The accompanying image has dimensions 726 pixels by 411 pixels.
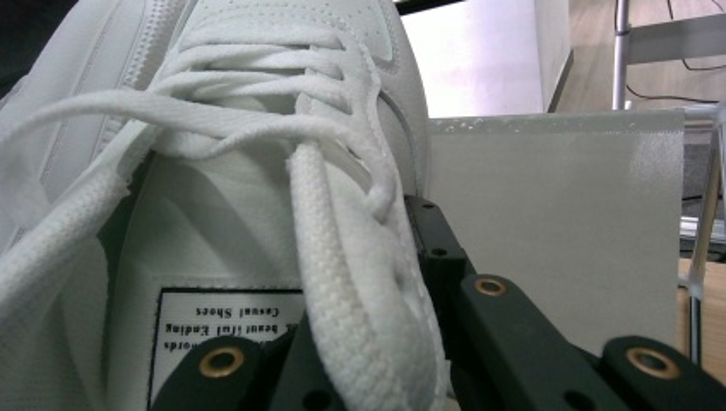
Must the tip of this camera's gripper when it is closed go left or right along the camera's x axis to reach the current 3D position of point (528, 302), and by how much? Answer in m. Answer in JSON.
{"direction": "right", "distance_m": 0.022}

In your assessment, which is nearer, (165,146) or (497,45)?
(165,146)

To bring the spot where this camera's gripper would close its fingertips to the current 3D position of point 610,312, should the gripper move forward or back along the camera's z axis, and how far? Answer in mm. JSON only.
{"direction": "forward", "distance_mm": 78}

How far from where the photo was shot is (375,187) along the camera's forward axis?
80 mm

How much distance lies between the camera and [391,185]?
81 mm

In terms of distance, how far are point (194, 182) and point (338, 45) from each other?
0.186 ft

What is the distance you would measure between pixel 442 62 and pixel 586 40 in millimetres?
1179

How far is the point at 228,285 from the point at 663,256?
22.7 cm

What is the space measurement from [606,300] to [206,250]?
20.2 cm

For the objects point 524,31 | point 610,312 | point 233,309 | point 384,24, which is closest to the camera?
point 233,309

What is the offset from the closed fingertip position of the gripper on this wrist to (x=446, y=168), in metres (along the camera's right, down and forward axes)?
(0.066, -0.042, 0.217)

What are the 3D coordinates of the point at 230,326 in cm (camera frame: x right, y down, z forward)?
(-3.1, 2.9, 8.8)

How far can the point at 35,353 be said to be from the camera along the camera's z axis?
0.079m

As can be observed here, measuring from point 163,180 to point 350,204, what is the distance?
0.055 m

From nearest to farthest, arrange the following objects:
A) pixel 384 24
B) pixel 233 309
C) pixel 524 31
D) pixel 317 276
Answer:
1. pixel 317 276
2. pixel 233 309
3. pixel 384 24
4. pixel 524 31

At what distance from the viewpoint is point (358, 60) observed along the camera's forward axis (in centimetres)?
10.8

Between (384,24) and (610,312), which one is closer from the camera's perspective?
(384,24)

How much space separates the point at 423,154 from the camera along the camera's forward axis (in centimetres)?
14.7

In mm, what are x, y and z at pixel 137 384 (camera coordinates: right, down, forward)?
(-53, 43, 88)

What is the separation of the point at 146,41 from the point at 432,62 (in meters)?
1.792

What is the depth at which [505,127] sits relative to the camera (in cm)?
34.0

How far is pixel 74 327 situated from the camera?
3.41 inches

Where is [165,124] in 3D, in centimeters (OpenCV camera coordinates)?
(-4.5, -1.9, 8.4)

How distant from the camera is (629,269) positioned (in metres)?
0.204

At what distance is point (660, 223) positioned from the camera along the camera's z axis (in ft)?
0.710

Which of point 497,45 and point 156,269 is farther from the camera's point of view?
point 497,45

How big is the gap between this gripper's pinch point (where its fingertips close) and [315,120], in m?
0.044
